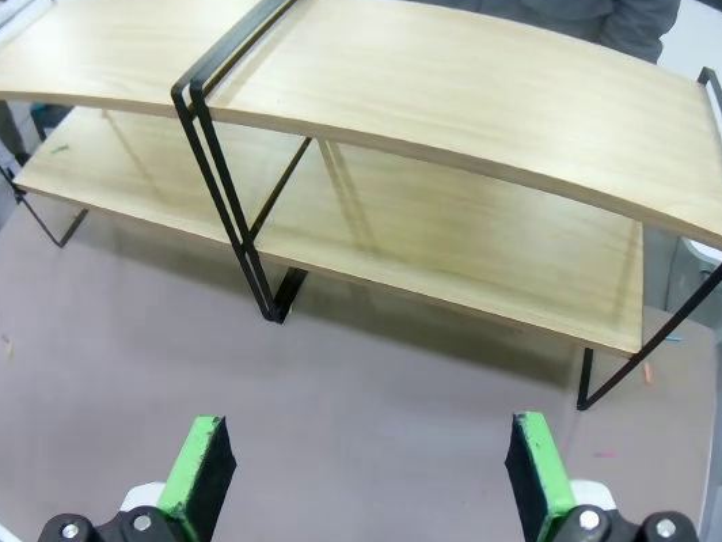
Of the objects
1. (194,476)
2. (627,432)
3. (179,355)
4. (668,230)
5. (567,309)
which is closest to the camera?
(194,476)

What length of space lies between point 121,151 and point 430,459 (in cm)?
54.6

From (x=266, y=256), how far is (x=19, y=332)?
0.464 meters

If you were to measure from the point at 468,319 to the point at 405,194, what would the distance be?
19.4 centimetres

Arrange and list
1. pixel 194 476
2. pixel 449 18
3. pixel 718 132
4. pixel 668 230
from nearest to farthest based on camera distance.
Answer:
pixel 194 476 → pixel 668 230 → pixel 718 132 → pixel 449 18

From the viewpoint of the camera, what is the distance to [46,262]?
691mm

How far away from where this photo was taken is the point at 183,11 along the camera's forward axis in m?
0.431

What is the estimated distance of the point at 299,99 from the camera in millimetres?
335

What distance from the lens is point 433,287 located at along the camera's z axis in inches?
17.88

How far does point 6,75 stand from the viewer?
1.353 ft

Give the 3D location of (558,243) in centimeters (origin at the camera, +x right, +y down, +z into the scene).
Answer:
(20.4, -2.9, 47.9)

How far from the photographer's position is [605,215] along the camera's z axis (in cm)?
50.1

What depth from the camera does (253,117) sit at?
13.13 inches

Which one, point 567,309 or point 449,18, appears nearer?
point 449,18

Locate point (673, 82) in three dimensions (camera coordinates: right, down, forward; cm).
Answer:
(28.2, -17.4, 35.9)

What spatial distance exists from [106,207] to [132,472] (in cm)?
32.2

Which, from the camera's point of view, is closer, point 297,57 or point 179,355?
point 297,57

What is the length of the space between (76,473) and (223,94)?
49.7 centimetres

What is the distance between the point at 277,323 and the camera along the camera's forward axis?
0.620 m

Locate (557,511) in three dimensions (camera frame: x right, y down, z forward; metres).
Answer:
(0.044, 0.054, 0.096)

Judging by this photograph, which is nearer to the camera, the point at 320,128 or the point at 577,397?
the point at 320,128

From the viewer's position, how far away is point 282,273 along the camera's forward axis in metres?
0.662

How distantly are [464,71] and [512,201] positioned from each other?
197 millimetres
